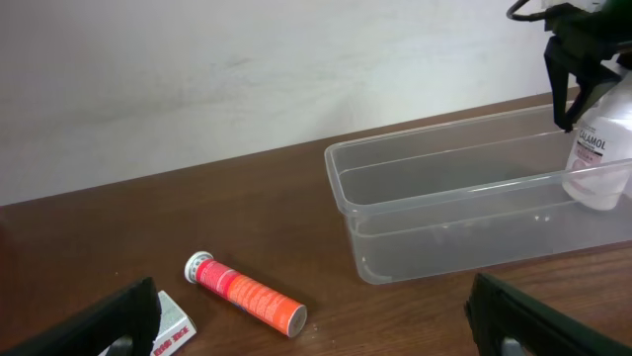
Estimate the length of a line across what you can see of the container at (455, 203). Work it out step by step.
Real size ≈ 14.8 cm
Opposite edges: (471, 118), (497, 263)
Size in pixels = √((497 - 471)² + (263 - 118)²) = 147 px
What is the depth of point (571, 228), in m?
0.281
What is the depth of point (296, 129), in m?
0.618
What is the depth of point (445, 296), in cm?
28.0
